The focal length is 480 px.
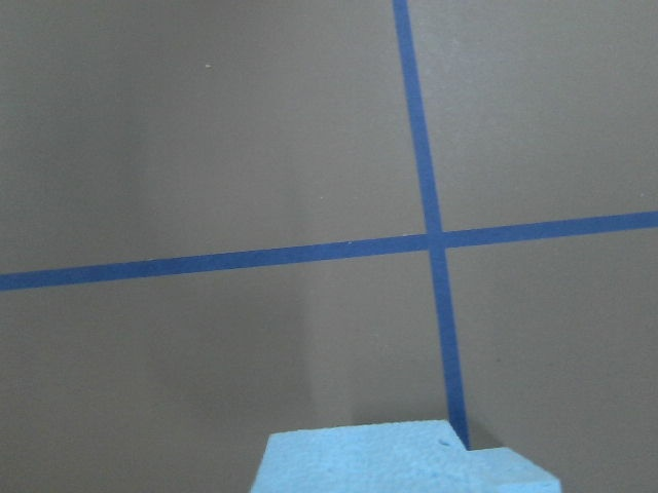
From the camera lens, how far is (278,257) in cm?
28.6

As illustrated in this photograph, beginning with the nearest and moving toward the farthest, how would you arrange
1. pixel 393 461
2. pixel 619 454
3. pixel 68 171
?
pixel 393 461
pixel 619 454
pixel 68 171

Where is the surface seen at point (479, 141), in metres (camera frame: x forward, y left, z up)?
(0.298, -0.094, 0.067)

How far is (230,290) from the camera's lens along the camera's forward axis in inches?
11.12

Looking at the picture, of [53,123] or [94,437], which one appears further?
[53,123]

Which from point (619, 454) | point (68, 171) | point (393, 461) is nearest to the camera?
point (393, 461)

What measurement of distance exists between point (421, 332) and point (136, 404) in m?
0.17

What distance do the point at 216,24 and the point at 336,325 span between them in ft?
0.69

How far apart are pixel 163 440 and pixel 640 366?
274 mm

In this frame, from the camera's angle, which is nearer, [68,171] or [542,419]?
[542,419]

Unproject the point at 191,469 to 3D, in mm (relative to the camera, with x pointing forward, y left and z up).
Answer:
(264, 76, -123)

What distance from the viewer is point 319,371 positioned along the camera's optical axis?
27.3cm

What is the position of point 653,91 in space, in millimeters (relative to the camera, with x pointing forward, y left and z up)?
(303, -207, 100)

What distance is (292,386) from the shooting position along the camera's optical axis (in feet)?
0.89

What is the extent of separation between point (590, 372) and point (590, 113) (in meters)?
0.16

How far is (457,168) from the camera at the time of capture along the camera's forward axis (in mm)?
295

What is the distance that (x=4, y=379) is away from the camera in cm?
27.4

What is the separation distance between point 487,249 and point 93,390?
24.4 centimetres

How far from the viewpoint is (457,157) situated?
0.971ft

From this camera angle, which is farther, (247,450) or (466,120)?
(466,120)

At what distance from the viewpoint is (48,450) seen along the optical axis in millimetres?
267

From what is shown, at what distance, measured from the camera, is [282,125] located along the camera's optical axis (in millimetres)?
301

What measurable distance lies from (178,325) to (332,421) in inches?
4.13
